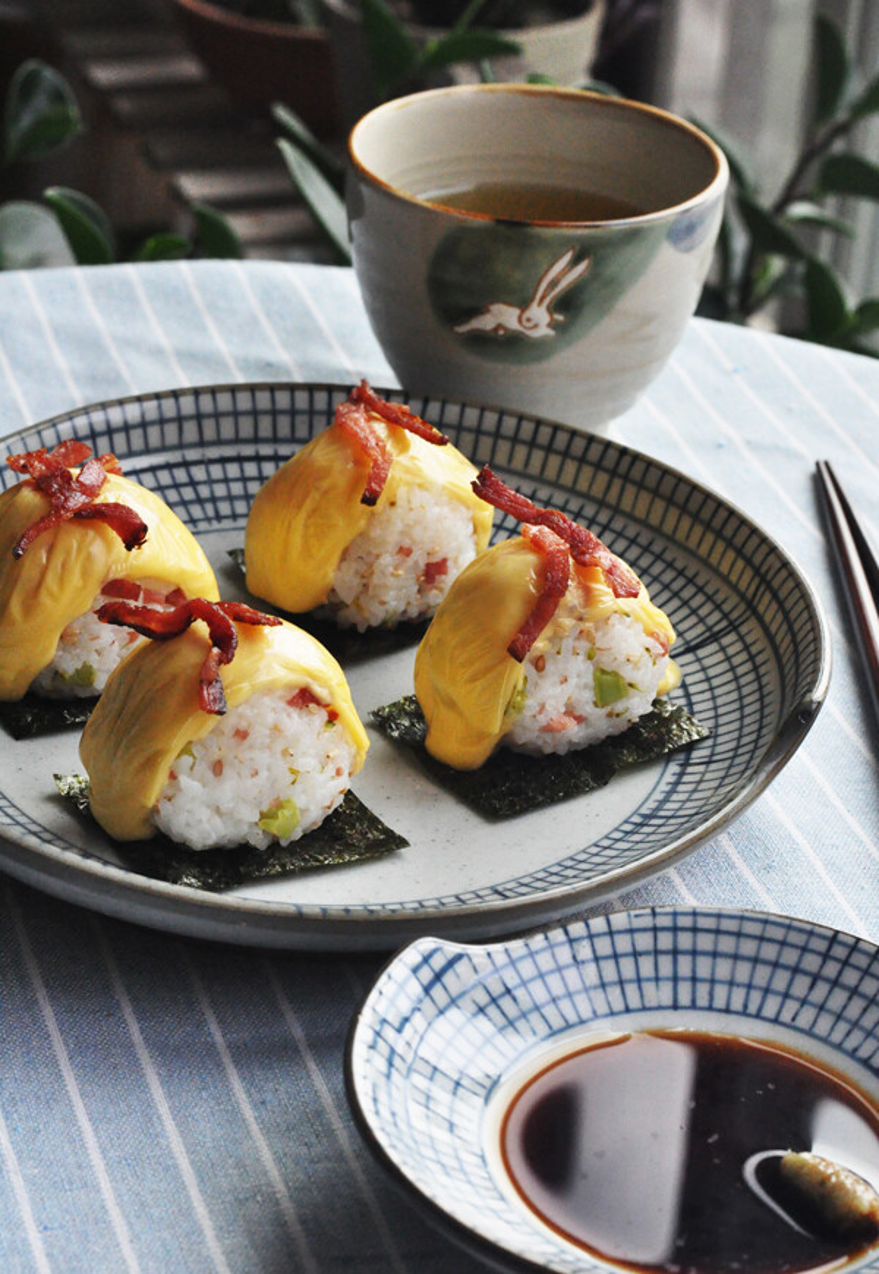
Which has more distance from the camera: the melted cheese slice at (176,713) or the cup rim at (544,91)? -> cup rim
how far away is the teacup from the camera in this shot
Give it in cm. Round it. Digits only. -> 53
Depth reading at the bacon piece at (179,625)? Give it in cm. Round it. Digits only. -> 44
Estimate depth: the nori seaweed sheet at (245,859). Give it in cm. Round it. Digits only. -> 44
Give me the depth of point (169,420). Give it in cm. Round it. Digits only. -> 55
